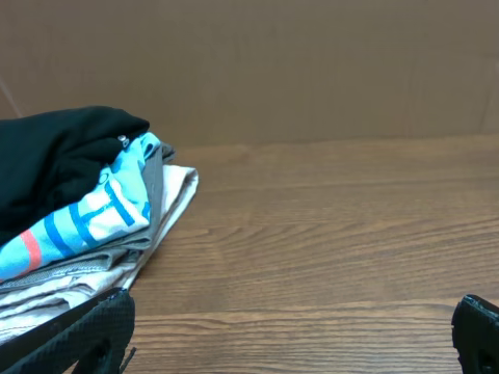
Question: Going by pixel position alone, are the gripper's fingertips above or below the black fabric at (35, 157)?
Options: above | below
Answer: below

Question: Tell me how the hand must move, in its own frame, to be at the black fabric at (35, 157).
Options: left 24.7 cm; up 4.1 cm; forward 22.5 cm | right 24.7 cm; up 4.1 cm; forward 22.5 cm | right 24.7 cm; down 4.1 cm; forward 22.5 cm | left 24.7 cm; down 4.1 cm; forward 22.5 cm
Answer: left 24.7 cm; down 4.1 cm; forward 22.5 cm

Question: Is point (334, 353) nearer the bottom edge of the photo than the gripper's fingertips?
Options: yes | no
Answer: yes

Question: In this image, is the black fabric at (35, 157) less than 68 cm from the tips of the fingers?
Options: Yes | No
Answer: Yes

